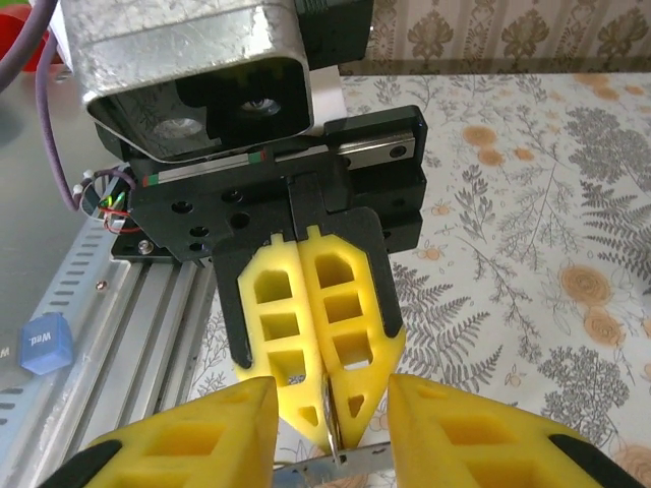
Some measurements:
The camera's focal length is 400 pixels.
Relative to my fingertips, how far to the side is the blue tag?
Answer:
Just about 21.4 cm to the left.
Ignoring left-right and up-down, how far ahead of the fingers along the approach axis is the blue tag?
Answer:
That'd be 17.2 cm.
